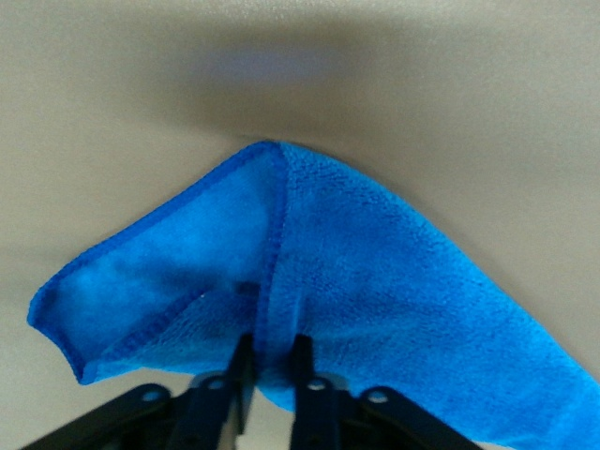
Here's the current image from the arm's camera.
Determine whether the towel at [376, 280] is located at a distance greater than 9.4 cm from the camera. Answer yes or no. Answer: Yes
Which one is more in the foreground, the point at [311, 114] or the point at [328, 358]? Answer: point at [311, 114]
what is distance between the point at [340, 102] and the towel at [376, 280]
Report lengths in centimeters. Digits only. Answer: 6.9
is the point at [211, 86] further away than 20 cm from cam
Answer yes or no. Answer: No
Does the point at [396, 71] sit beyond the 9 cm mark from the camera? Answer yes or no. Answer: Yes
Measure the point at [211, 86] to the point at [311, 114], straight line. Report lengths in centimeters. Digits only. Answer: 3.7
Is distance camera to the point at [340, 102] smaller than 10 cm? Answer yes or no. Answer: No
